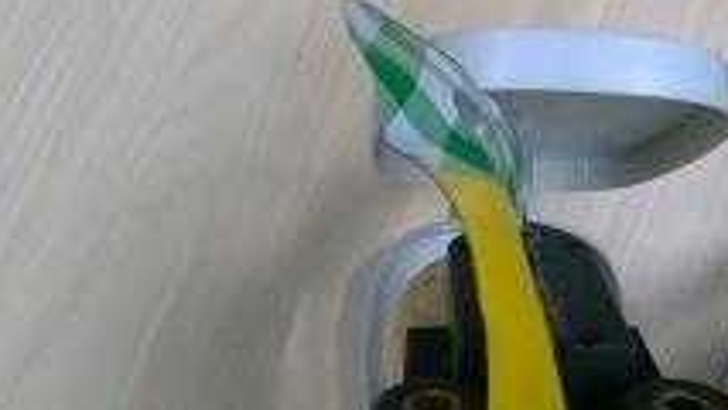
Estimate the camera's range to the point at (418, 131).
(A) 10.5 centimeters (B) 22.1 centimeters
(A) 10.5 centimeters
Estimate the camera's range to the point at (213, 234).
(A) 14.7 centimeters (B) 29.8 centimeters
(B) 29.8 centimeters
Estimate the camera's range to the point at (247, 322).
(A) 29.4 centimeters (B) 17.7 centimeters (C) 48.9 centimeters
(A) 29.4 centimeters
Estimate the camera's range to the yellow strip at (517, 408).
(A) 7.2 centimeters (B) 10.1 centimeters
(A) 7.2 centimeters
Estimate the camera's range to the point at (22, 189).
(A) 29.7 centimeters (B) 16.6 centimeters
(A) 29.7 centimeters
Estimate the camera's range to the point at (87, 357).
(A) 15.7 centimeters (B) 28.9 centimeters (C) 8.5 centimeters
(B) 28.9 centimeters
